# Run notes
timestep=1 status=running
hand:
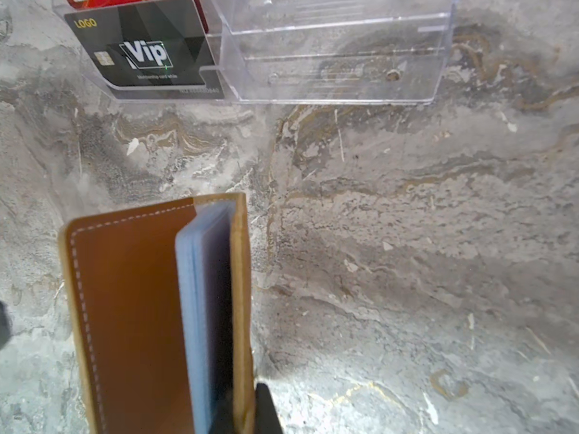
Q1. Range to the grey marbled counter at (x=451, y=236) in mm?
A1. I'd estimate 160 millimetres.

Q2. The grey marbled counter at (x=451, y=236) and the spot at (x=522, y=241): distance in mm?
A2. ~26 millimetres

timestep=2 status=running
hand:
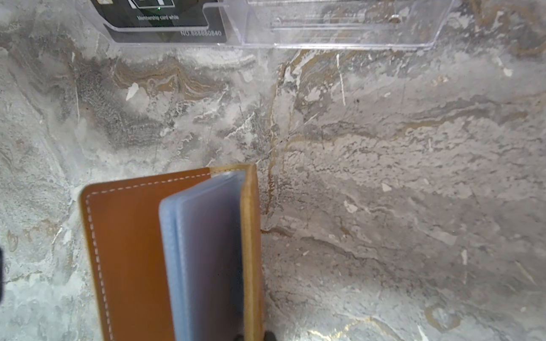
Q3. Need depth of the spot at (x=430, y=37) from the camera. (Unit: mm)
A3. About 148 millimetres from the camera.

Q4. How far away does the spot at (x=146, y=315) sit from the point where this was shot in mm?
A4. It's roughly 110 millimetres from the lens.

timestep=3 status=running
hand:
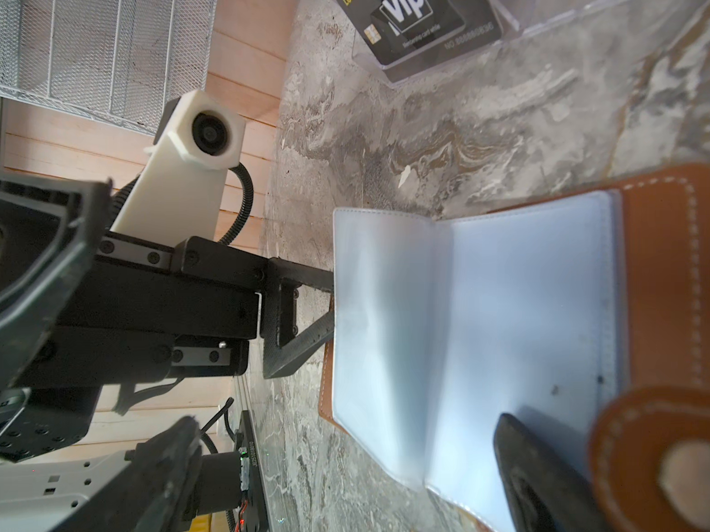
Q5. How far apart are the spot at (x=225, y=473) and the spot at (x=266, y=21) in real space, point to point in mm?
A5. approx 733 millimetres

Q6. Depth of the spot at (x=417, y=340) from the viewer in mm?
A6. Maybe 124 millimetres.

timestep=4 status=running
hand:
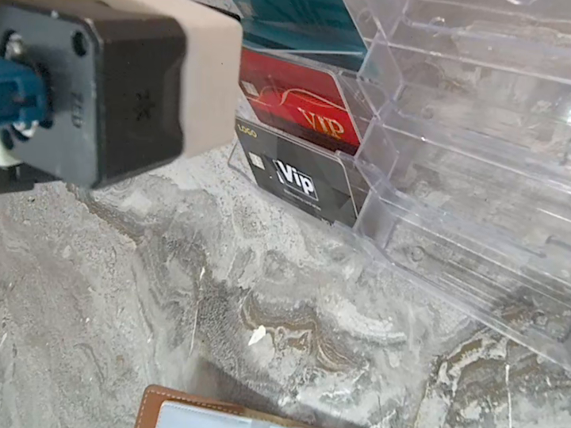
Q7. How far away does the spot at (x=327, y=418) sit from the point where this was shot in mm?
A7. 254 millimetres, roughly.

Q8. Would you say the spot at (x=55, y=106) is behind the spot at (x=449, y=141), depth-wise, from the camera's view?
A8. nope

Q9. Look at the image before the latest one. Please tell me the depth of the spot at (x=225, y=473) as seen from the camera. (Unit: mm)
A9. Close to 388 millimetres.

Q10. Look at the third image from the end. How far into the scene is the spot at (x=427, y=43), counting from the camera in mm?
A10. The depth is 147 millimetres.

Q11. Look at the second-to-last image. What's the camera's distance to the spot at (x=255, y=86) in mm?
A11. Somewhere near 609 millimetres.

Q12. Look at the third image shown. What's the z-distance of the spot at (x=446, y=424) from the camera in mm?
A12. About 117 millimetres from the camera.

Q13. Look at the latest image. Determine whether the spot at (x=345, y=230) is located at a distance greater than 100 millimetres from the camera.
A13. yep

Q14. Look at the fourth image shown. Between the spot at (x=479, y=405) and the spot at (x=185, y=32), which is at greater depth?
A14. The spot at (x=479, y=405) is farther.

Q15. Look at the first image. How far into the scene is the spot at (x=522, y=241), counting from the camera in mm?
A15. Maybe 153 millimetres.

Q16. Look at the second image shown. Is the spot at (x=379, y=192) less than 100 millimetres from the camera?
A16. nope

